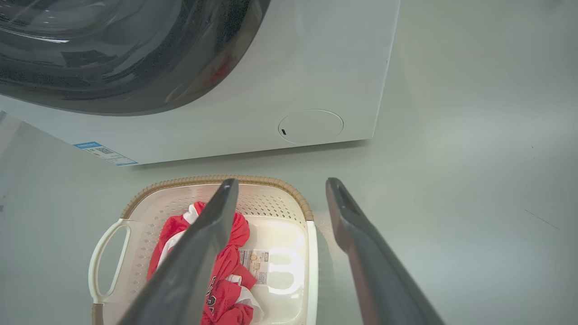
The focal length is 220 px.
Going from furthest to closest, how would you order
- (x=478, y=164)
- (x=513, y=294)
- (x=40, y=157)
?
(x=40, y=157) > (x=478, y=164) > (x=513, y=294)

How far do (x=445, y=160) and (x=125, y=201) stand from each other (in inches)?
28.63

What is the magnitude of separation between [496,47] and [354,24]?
50.0 centimetres

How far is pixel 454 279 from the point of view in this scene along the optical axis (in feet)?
1.08

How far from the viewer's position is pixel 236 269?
1.123 ft

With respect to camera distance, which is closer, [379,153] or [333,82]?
[333,82]

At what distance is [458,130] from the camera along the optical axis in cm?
42.9

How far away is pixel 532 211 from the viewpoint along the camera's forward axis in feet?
1.10

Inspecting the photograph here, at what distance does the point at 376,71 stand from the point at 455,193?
26.1 centimetres

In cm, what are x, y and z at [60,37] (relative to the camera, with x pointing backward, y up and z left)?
(-23.7, 16.2, 26.3)

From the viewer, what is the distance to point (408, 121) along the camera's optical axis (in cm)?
46.5

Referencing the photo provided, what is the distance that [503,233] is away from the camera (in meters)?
0.34

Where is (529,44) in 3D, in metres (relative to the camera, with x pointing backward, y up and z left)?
(-0.465, 0.305, -0.551)

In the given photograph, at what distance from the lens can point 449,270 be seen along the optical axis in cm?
33.6

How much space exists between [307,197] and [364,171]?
12.4 centimetres

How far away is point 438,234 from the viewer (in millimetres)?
361

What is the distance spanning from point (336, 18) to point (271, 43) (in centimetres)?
7.6

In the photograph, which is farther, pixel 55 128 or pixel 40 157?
pixel 40 157

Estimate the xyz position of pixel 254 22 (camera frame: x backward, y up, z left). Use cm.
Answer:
(-20.7, 14.9, 3.2)

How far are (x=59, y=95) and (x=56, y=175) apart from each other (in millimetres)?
590

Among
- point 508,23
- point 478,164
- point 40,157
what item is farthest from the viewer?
point 40,157

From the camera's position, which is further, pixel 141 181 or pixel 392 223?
pixel 141 181

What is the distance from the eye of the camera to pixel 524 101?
416mm
